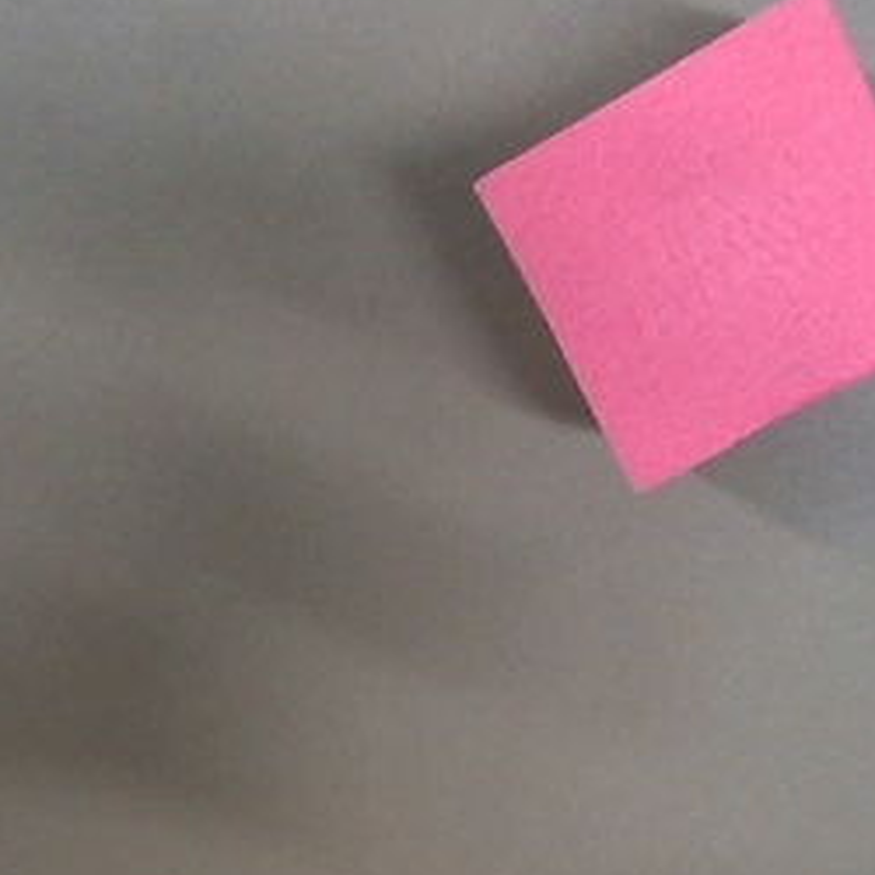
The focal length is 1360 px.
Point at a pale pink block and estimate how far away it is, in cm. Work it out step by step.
Location: (722, 236)
Edges: (647, 84), (805, 400)
Span in pixels = sqrt((805 - 647)^2 + (400 - 84)^2) = 353 px
Actual span: about 5.6 cm
Depth = focal length * actual span / span in pixels = 1360 * 5.6 / 353 = 21.6 cm
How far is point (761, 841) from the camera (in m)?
0.30
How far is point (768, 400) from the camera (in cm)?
21.9
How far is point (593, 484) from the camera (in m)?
0.29
